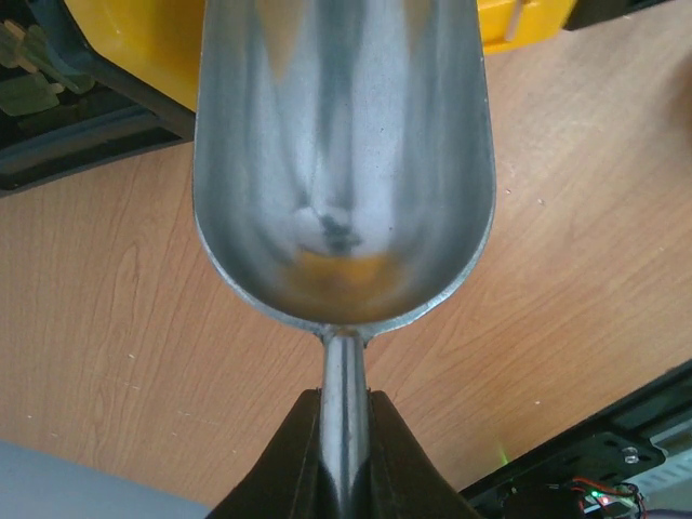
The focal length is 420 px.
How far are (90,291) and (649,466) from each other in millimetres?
437

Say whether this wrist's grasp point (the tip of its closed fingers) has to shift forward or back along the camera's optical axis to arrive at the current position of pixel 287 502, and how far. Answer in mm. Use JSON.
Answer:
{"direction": "back", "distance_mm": 42}

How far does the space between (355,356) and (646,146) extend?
0.180 m

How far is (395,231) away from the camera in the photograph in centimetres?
10.5

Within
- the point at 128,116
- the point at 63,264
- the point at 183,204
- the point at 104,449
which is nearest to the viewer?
the point at 128,116

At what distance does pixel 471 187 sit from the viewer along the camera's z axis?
0.318 ft

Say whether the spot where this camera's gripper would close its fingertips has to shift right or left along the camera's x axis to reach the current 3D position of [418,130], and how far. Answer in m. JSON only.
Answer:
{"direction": "right", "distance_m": 0.018}

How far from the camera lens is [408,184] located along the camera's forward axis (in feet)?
0.342

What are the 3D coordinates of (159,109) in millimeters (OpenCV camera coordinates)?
(-57, -48, 131)

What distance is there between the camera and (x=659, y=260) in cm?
21.6

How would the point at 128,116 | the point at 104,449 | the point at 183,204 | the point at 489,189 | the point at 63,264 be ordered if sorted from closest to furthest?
the point at 489,189
the point at 128,116
the point at 183,204
the point at 63,264
the point at 104,449

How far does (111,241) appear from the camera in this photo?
24.2cm

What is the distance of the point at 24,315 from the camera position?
290 millimetres

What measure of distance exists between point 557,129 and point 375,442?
0.548 feet

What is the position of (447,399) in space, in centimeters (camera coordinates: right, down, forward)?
(7.6, 9.9, 30.3)

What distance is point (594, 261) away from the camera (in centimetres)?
22.0

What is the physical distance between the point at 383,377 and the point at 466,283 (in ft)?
0.320

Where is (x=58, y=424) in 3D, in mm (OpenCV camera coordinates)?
(-257, 148, 381)

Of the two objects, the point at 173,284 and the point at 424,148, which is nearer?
the point at 424,148

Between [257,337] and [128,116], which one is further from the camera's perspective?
[257,337]

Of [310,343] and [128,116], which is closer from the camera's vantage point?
[128,116]

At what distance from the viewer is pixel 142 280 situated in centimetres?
25.9

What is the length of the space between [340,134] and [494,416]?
27.7 centimetres

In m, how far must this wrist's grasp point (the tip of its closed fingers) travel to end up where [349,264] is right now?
0.035

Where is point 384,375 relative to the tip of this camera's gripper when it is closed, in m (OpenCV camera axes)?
(0.029, 0.045, 0.198)

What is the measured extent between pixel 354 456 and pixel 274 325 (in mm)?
212

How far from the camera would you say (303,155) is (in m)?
0.105
